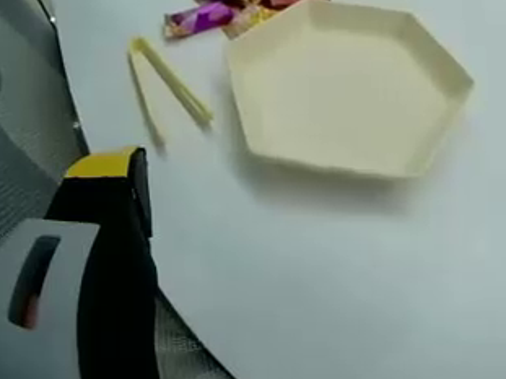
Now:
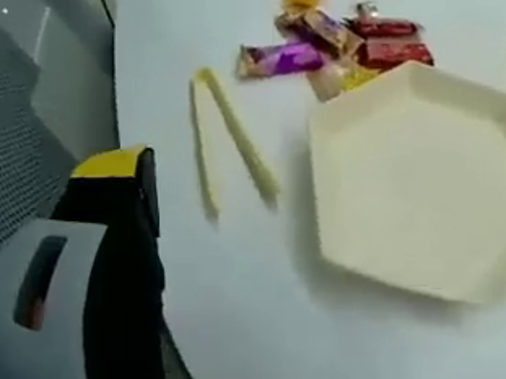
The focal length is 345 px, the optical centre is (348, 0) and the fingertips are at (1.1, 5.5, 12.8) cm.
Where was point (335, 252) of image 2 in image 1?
[264, 150]
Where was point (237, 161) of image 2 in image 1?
[176, 106]
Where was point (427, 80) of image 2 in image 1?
[325, 13]
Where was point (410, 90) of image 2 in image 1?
[312, 24]
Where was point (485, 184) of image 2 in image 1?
[391, 87]
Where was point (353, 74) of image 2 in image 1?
[257, 14]
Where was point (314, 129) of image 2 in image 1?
[231, 64]
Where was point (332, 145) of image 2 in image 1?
[248, 74]
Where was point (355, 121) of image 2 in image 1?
[264, 53]
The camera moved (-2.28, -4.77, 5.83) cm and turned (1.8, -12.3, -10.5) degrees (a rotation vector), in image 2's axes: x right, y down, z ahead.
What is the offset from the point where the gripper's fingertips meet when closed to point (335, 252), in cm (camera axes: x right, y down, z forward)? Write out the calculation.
In image 1: (264, 150)
Lens distortion: too large to triangulate
Estimated depth ~ 16.6 cm
Right of the camera ~ -0.8 cm
Down from the camera ~ 15.2 cm
Offset = (right, down, depth) - fingertips = (-0.8, 15.2, 16.6) - (1.1, 5.5, 12.8) = (-1.9, 9.7, 3.8) cm
Between the fingers? no
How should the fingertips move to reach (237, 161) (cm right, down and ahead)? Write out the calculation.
In image 1: (176, 106)
Lens distortion: too large to triangulate
Estimated depth ~ 23.3 cm
Right of the camera ~ -8.5 cm
Down from the camera ~ 12.4 cm
Offset = (right, down, depth) - fingertips = (-8.5, 12.4, 23.3) - (1.1, 5.5, 12.8) = (-9.6, 6.9, 10.5) cm
Between the fingers? no
